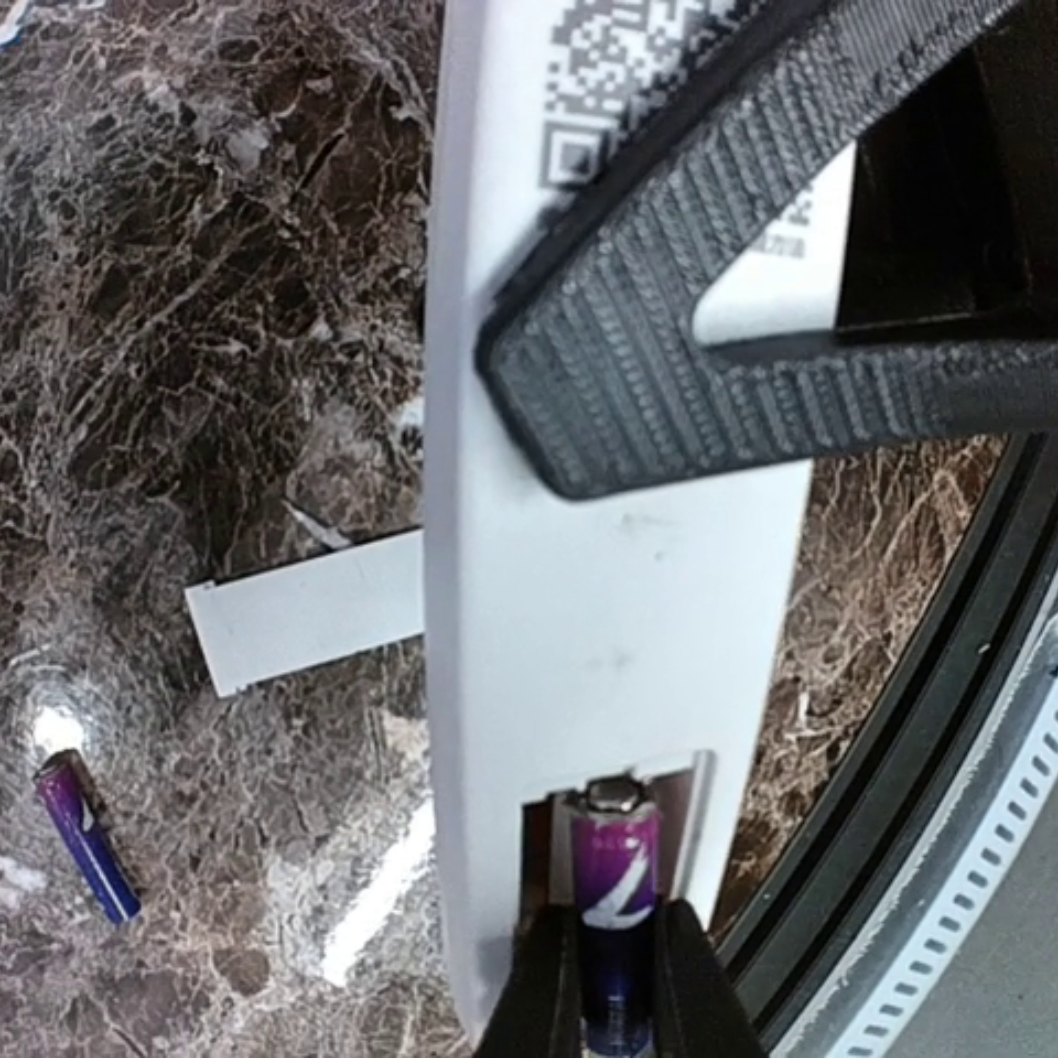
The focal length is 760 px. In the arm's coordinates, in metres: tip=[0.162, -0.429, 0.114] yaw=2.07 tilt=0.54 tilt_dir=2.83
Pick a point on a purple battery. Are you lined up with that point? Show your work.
Purple battery: pixel (616, 814)
Where the gripper would land: (619, 932)
Offset right in the picture ≈ -0.005 m
Offset up in the picture ≈ 0.024 m
Picture right, in the arm's axes = (cos(yaw), sin(yaw)) = (cos(2.07), sin(2.07)) = (-0.479, 0.878)
Picture up, in the arm's axes = (-sin(yaw), cos(yaw)) = (-0.878, -0.479)
Move = offset right × picture right + offset up × picture up = -0.005 × (-0.479, 0.878) + 0.024 × (-0.878, -0.479) = (-0.019, -0.016) m
New position = tip + move = (0.162, -0.429) + (-0.019, -0.016) = (0.143, -0.445) m
Length of the move = √((-0.019)² + (-0.016)²) = 0.025 m
Lined up (within 0.02 m)? 0.025 ≥ 0.02, so no
